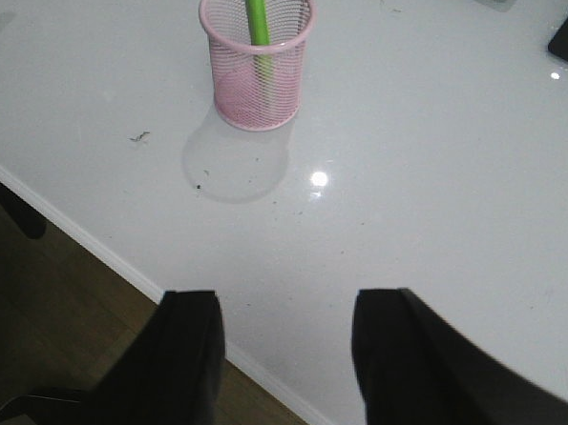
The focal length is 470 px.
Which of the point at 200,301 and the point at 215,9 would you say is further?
the point at 215,9

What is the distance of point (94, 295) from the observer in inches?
44.05

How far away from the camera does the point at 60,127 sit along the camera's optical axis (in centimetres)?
41.6

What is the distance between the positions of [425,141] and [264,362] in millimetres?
244

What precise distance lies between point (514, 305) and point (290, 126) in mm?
235

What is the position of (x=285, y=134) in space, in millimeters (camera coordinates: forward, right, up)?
(426, 2, 71)

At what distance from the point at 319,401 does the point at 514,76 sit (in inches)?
14.61

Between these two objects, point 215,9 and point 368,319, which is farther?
point 215,9

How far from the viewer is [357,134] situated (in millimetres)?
431

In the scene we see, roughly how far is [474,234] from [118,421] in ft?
1.20

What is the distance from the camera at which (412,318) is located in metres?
0.10

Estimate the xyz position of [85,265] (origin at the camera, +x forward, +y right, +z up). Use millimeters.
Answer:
(1151, -485, -129)

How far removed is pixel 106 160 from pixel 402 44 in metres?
0.32

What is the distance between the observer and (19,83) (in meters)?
0.44

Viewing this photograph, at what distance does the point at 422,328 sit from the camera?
94mm

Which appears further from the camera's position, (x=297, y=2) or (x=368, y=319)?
(x=297, y=2)

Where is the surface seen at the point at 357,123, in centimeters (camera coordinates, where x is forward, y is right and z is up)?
(43.7, 6.9, 8.3)

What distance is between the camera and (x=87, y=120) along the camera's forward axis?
0.42 meters

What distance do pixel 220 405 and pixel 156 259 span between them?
0.73 metres

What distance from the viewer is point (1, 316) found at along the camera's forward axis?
108.4 centimetres

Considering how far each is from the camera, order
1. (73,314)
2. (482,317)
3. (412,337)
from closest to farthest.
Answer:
(412,337) < (482,317) < (73,314)

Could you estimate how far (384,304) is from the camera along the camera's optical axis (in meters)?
0.11

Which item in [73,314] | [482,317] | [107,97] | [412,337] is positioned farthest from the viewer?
[73,314]
